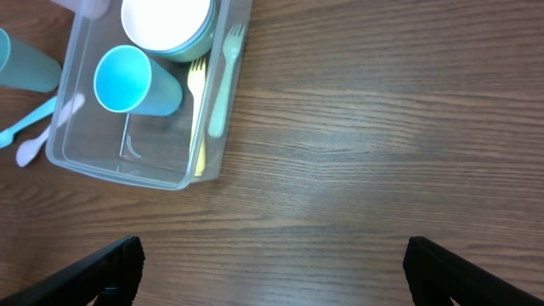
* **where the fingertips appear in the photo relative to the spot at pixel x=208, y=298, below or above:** above
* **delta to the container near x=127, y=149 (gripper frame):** 8.2 inches to the left; 3.6 inches down; 11.5 inches forward
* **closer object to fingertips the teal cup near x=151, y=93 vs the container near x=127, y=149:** teal cup
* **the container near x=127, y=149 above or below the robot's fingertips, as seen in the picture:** above
